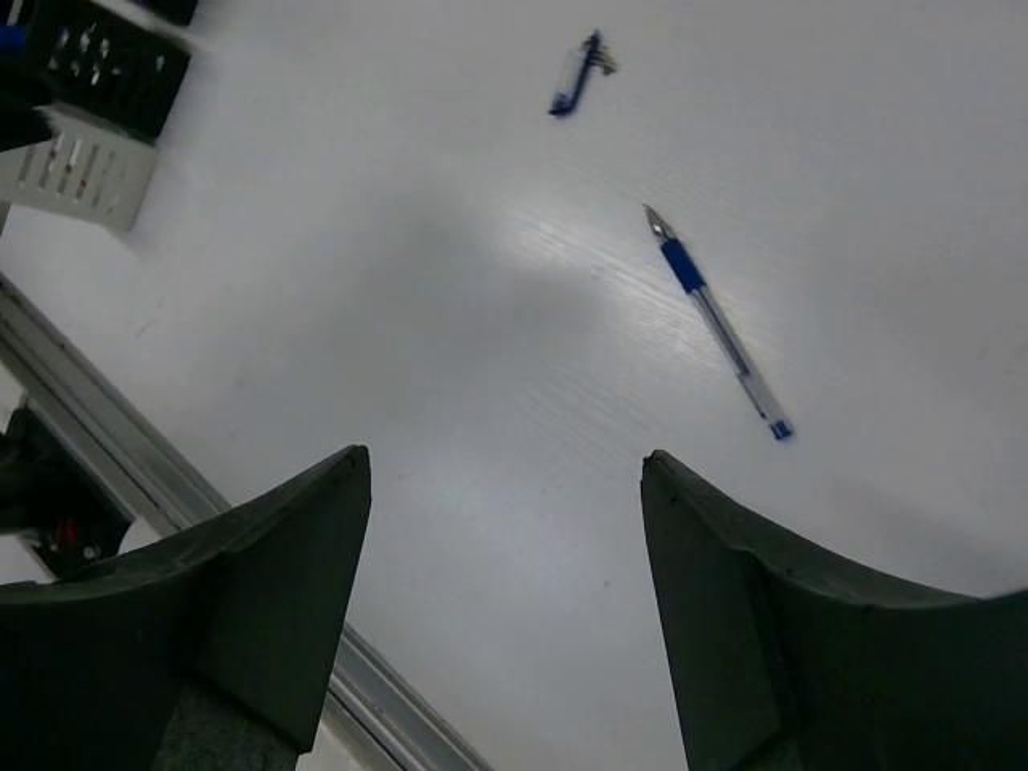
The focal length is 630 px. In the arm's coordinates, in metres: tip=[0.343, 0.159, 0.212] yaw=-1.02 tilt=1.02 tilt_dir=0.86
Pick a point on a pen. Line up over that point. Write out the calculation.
Pen: at (677, 256)
Where the gripper would land: (687, 445)
Error right in the image ≈ -0.002 m
Error up in the image ≈ 0.095 m
Image right, in the arm's axes = (cos(yaw), sin(yaw)) = (cos(-1.02), sin(-1.02)) = (0.523, -0.852)
Image up, in the arm's axes = (-sin(yaw), cos(yaw)) = (0.852, 0.523)
Move = error right × image right + error up × image up = -0.002 × (0.523, -0.852) + 0.095 × (0.852, 0.523) = (0.080, 0.051) m
Goal = tip + move = (0.343, 0.159) + (0.080, 0.051) = (0.423, 0.210) m
Distance to move = √(0.080² + 0.051²) = 0.095 m
Lined up before the move (within 0.02 m)? 0.095 ≥ 0.02, so no
